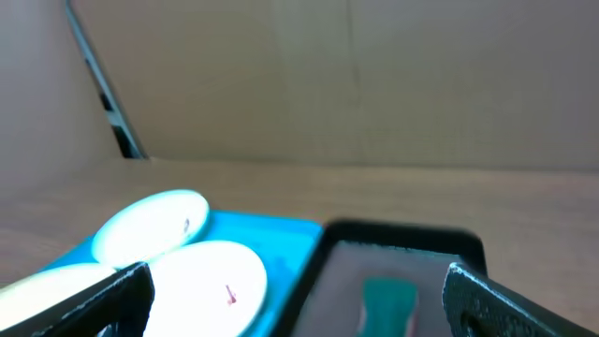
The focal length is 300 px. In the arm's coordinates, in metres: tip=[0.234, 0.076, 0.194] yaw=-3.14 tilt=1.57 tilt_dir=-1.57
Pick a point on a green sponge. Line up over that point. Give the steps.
Green sponge: at (389, 293)
Spot straight below the gripper: below the picture
Offset right in the picture: about 0.064 m
Offset up in the picture: about 0.151 m
Picture right, in the arm's axes = (cos(yaw), sin(yaw)) = (cos(-3.14), sin(-3.14)) = (-1.000, -0.002)
Picture up, in the arm's axes = (-sin(yaw), cos(yaw)) = (0.002, -1.000)
Move = offset right * picture right + offset up * picture up = 0.064 * (-1.000, -0.002) + 0.151 * (0.002, -1.000) = (-0.064, -0.151) m
Target = tip + move = (0.234, 0.076) + (-0.064, -0.151) = (0.170, -0.075) m
Length of the move = sqrt((-0.064)^2 + (-0.151)^2) = 0.164 m
Lined up to begin with (within 0.02 m)? 0.164 >= 0.02, so no
